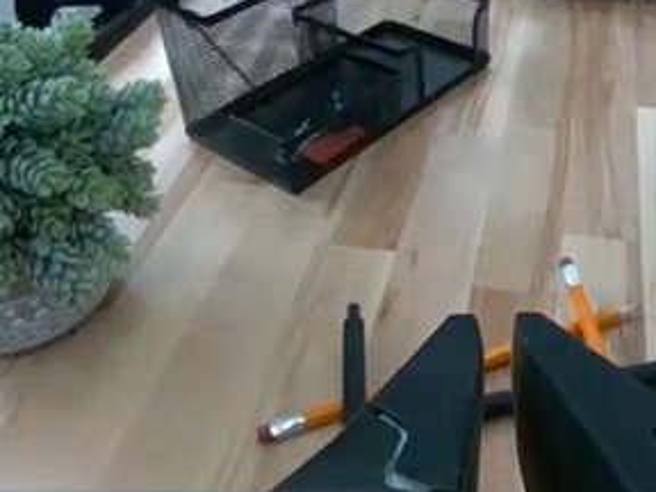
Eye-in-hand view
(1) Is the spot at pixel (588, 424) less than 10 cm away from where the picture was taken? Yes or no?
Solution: Yes
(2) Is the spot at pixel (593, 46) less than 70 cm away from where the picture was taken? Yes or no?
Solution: Yes
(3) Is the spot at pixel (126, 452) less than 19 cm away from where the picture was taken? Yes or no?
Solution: No
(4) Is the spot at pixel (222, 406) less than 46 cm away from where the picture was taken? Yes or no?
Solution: Yes
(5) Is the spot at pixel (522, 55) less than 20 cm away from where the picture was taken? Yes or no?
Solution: No
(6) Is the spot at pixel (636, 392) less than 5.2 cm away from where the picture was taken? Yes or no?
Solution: No
